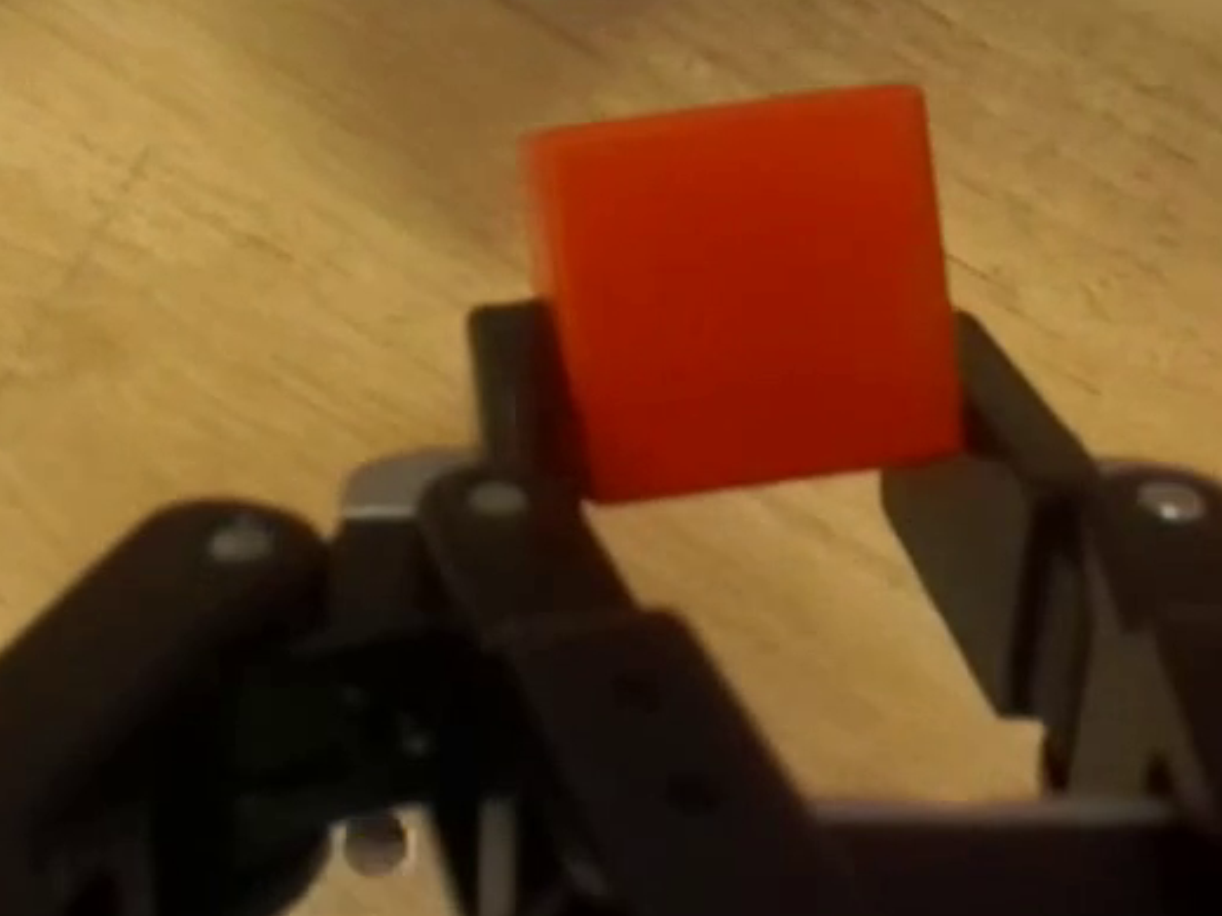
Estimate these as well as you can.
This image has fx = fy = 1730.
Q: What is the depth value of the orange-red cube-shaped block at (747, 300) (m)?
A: 0.143 meters.
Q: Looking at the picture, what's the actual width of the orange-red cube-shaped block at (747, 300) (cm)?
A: 3.2 centimeters.
